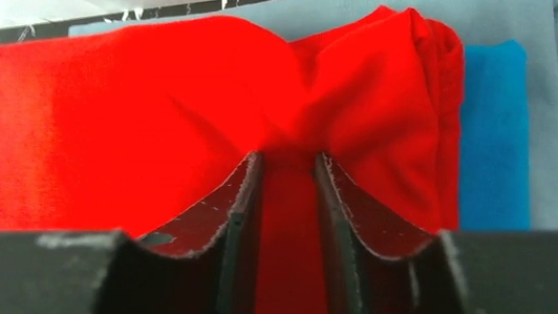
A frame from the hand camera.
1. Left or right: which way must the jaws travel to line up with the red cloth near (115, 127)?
left
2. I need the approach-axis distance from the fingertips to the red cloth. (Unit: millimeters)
25
